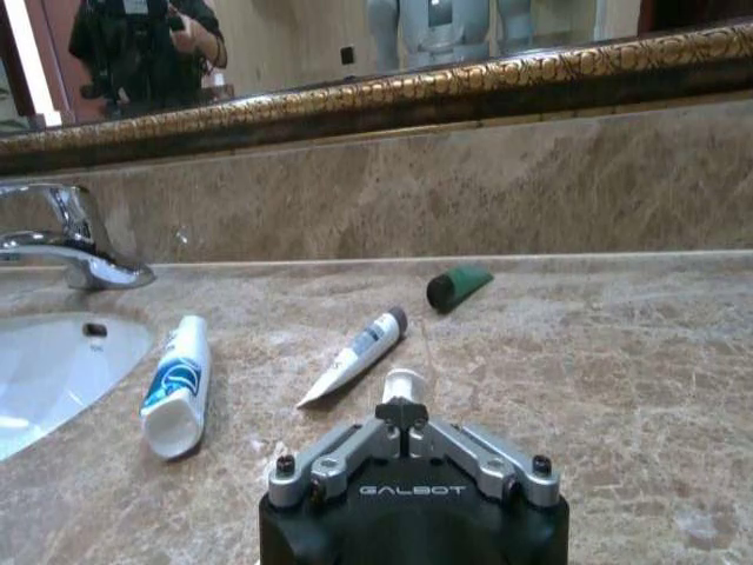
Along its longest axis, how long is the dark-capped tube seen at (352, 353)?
10.6 cm.

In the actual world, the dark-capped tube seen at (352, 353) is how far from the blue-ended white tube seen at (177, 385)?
12.4 cm.

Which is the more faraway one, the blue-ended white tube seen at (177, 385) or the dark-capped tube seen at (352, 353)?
The dark-capped tube.

